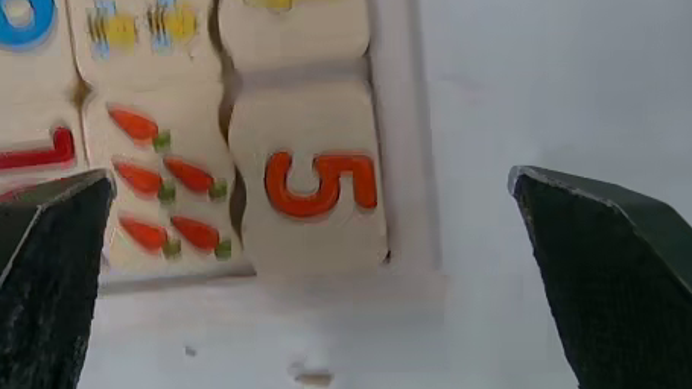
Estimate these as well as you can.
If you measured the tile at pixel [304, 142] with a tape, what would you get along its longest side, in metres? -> 0.038
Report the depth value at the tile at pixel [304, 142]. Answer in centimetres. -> 11.8
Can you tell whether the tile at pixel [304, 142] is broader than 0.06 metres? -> No.
